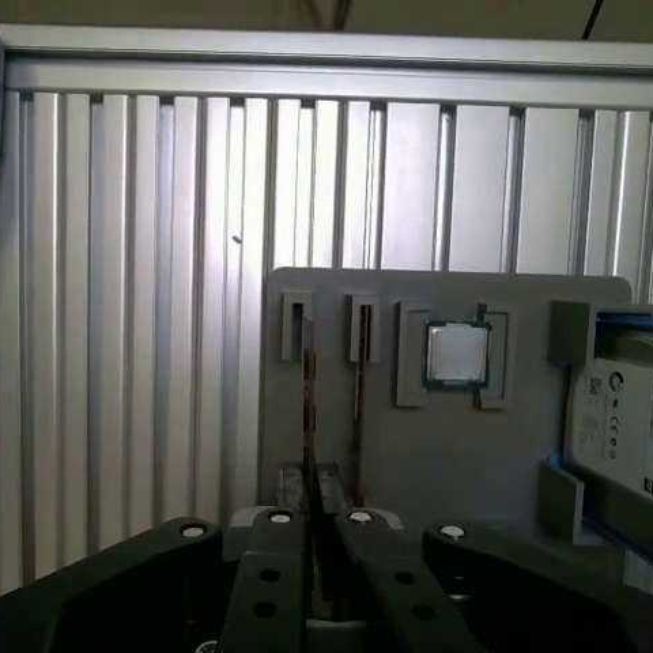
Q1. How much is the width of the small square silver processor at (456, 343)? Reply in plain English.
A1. A grasp on the small square silver processor at (456, 343) requires a jaw opening of about 1.3 inches.

